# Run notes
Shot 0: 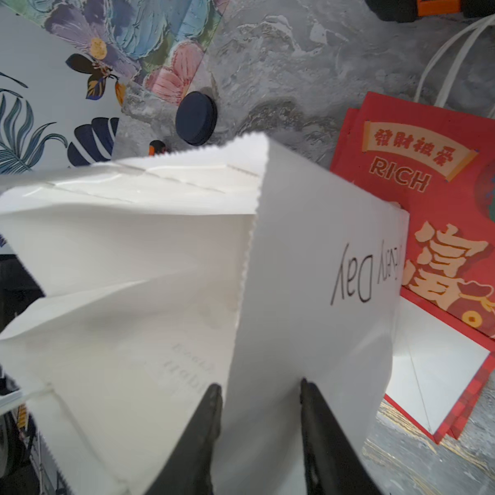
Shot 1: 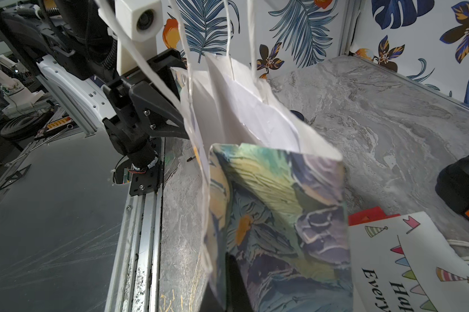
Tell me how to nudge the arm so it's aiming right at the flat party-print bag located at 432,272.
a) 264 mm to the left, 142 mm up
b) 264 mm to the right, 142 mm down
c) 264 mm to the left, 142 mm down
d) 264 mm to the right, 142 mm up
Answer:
b
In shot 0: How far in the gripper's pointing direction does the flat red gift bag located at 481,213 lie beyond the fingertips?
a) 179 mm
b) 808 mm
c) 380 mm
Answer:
a
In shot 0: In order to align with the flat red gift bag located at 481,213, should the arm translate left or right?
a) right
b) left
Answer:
a
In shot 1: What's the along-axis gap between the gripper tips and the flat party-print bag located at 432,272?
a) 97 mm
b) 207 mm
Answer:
a
